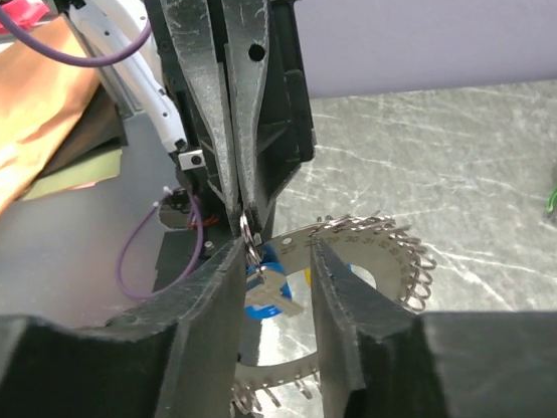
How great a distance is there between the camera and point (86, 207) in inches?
26.53

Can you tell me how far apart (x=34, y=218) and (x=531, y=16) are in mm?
908

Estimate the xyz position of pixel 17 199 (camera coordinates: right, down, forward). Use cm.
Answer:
(-46.6, -1.7, 71.5)

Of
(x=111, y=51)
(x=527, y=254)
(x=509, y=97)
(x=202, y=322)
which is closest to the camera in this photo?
(x=202, y=322)

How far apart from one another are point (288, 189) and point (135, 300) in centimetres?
27.4

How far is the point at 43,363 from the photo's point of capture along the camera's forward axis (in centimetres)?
3.6

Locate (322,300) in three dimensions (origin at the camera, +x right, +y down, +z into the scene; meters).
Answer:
(0.010, 0.021, 0.092)

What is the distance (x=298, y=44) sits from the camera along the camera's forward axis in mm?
205

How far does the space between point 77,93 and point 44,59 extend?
12.0 cm

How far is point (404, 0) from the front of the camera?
631mm

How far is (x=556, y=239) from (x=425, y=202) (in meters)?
0.169

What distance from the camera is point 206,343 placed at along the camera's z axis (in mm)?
82

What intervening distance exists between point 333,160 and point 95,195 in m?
0.413

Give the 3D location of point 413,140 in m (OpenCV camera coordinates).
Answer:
(0.226, -0.115, 0.649)

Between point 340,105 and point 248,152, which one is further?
point 340,105

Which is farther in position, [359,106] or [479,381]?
[359,106]

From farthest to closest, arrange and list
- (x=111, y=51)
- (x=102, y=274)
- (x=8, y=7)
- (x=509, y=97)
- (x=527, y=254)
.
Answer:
1. (x=8, y=7)
2. (x=509, y=97)
3. (x=102, y=274)
4. (x=527, y=254)
5. (x=111, y=51)

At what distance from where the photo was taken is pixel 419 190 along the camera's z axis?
22.88 inches

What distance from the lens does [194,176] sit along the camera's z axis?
0.506 m

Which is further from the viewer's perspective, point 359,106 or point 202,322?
point 359,106

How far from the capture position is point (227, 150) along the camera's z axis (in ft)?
0.525

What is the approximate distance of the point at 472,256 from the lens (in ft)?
1.645

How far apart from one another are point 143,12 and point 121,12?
24 millimetres
